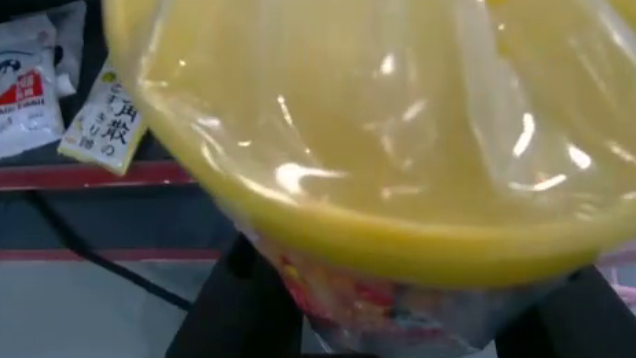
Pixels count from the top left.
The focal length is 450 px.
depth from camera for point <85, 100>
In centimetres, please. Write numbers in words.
Seventy-three centimetres.
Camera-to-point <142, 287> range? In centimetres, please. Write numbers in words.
One hundred fourteen centimetres.
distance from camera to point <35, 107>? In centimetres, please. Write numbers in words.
Seventy-one centimetres.
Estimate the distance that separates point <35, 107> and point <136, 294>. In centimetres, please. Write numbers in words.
Fifty-eight centimetres.
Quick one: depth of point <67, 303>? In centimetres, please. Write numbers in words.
One hundred eighteen centimetres.
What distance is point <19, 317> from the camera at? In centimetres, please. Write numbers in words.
One hundred twenty centimetres.
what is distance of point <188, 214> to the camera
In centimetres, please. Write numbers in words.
One hundred eight centimetres.
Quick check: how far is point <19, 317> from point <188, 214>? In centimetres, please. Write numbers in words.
Fifty-three centimetres.
